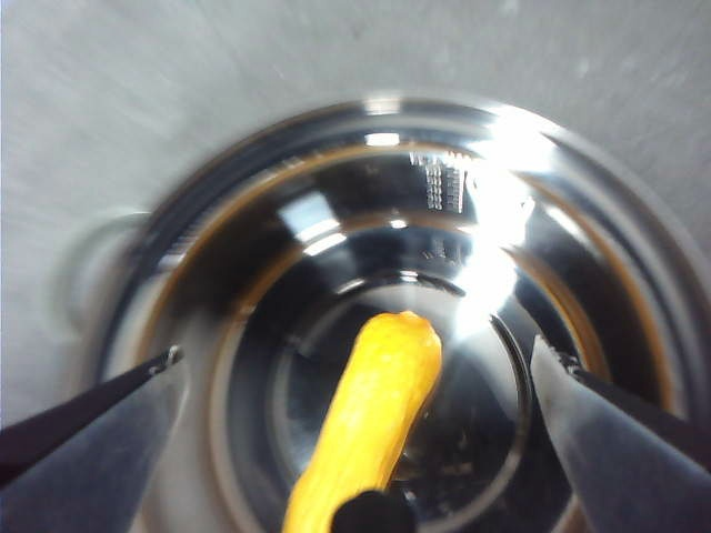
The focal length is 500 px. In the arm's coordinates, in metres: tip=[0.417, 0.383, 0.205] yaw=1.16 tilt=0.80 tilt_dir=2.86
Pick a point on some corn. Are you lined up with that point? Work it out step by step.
Corn: at (372, 416)
Going straight down, the gripper lands at: (388, 407)
Offset right in the image ≈ -0.007 m
Offset up in the image ≈ -0.004 m
Image right, in the arm's axes = (cos(yaw), sin(yaw)) = (cos(1.16), sin(1.16)) = (0.399, 0.917)
Image up, in the arm's axes = (-sin(yaw), cos(yaw)) = (-0.917, 0.399)
Move = offset right × image right + offset up × image up = -0.007 × (0.399, 0.917) + (-0.004) × (-0.917, 0.399) = (0.001, -0.008) m
Target = tip + move = (0.417, 0.383) + (0.001, -0.008) = (0.418, 0.375) m
Length of the move = √(0.001² + (-0.008)²) = 0.008 m
Lined up (within 0.02 m)? 0.008 < 0.02, so yes
